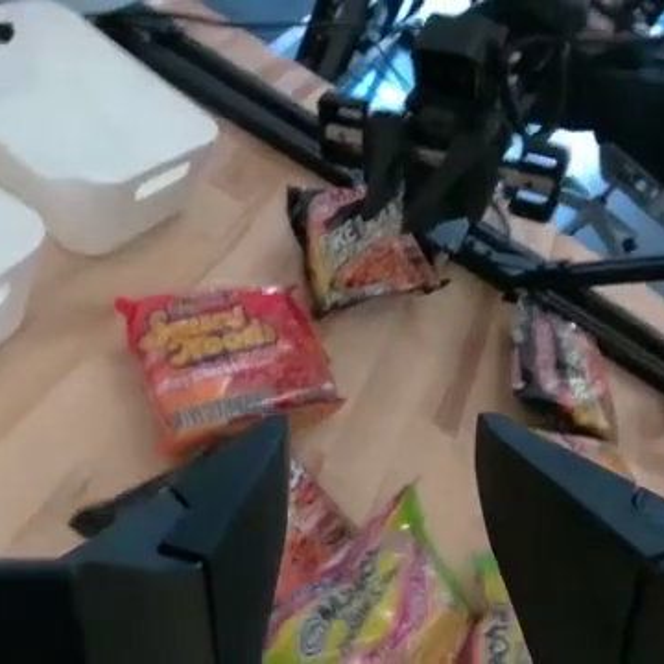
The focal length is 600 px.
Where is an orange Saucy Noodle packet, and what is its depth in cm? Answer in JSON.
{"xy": [224, 343], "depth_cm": 40.0}
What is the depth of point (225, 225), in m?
0.541
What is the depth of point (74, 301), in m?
0.428
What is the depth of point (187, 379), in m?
0.380
